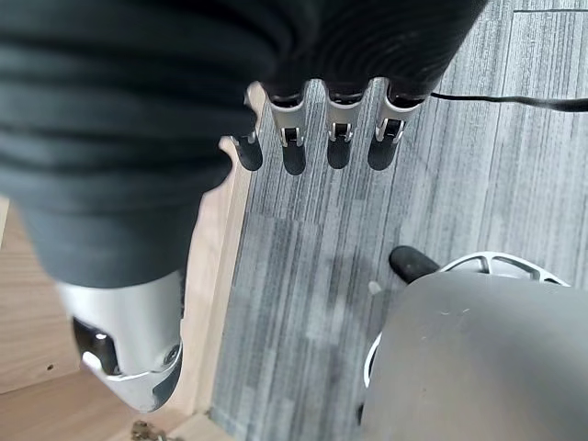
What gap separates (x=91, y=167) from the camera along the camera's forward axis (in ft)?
0.175

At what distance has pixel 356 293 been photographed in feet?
1.967

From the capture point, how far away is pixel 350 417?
0.583 meters

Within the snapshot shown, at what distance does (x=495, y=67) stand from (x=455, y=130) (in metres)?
0.142

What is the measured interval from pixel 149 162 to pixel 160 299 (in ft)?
0.125

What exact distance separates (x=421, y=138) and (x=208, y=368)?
2.219ft

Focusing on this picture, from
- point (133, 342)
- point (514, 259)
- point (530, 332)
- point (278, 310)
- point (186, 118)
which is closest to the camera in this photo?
point (186, 118)

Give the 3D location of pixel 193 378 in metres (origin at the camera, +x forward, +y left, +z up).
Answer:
(0.628, 0.188, -0.311)

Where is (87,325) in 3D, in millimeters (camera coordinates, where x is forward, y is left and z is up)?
(74, 49, -23)

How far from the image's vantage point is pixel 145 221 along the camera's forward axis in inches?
2.53

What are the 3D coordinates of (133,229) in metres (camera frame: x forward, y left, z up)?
(0.064, 0.032, 0.001)

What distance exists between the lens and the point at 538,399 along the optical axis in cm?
10.8

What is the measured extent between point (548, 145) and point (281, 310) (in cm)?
60.0

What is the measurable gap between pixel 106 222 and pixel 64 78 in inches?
1.08

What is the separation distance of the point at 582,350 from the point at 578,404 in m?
0.023

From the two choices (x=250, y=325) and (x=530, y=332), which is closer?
(x=530, y=332)

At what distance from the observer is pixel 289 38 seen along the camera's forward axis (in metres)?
0.062

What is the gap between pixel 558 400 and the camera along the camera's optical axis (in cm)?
10.3

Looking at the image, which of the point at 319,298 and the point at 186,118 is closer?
the point at 186,118

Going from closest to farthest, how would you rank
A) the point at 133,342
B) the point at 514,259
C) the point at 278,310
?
the point at 133,342 → the point at 514,259 → the point at 278,310

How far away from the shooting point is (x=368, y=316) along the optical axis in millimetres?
588

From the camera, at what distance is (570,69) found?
20.72 inches

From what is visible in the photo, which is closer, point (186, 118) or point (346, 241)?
point (186, 118)
